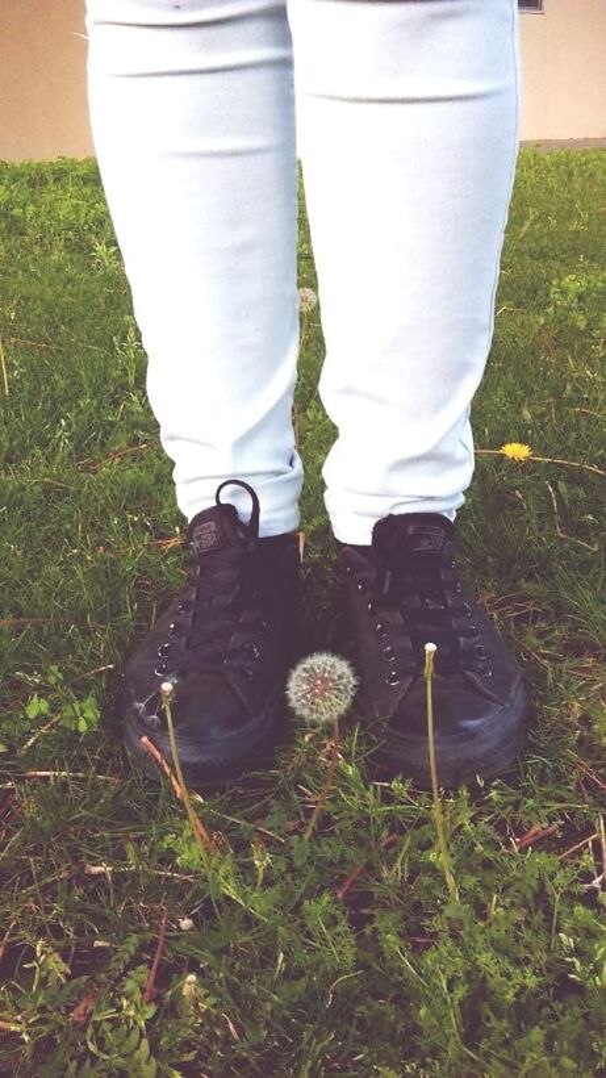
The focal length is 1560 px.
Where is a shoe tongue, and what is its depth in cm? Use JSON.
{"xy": [413, 533], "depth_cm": 95.0}
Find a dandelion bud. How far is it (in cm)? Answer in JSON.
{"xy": [321, 688], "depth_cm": 91.8}
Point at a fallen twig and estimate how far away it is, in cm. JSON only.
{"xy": [157, 960], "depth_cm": 80.7}
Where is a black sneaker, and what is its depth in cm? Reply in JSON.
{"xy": [218, 651], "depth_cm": 94.7}
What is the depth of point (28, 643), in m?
1.028
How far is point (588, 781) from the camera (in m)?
0.907
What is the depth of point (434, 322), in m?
0.887
